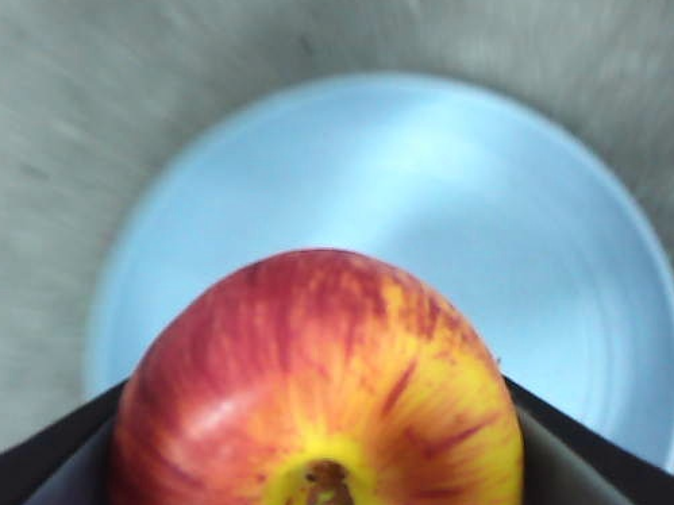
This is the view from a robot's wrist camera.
In camera coordinates, the apple at [319, 421] has a depth of 86 mm.
The distance from the camera to the blue plate at [420, 192] is 238 mm.
From the viewpoint of this photo, point [14, 459] is 88 mm away.
